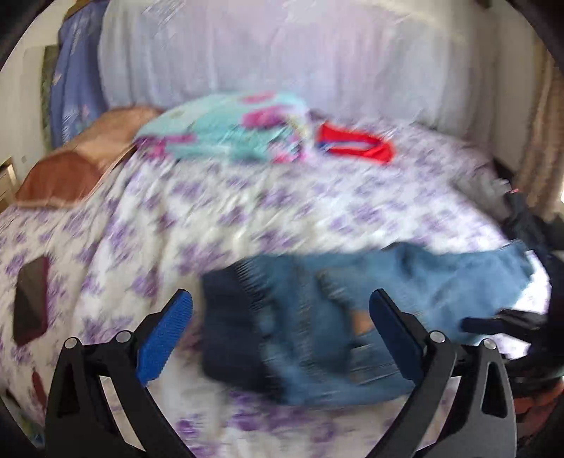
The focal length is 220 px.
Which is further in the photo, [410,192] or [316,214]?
[410,192]

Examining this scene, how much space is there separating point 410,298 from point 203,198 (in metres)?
0.323

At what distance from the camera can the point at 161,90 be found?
2.068 feet

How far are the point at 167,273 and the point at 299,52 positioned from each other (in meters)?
0.811

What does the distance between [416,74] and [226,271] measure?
0.952 m

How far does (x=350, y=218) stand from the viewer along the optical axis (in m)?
0.335

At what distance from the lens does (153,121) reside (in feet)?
1.456

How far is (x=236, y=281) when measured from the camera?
16.7 centimetres

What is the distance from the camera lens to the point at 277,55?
23.31 inches

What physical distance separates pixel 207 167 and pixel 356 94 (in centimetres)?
65.2

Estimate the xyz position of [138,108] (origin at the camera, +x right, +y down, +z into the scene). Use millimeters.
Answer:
(-503, -437, 552)

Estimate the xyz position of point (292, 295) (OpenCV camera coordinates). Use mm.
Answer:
(10, 50, 166)

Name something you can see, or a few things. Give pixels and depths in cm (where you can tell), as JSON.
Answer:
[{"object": "red garment", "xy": [380, 153], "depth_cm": 57.6}, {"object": "brown pillow", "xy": [63, 173]}, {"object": "purple-flowered bedspread", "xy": [247, 211], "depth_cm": 31.4}, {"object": "folded floral blanket", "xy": [226, 137], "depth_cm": 44.0}]

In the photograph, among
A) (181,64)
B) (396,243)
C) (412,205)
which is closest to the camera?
(396,243)

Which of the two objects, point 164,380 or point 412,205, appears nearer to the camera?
point 164,380

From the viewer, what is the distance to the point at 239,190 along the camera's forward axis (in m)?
0.356

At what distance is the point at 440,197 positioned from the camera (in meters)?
0.462

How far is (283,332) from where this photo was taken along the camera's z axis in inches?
5.62
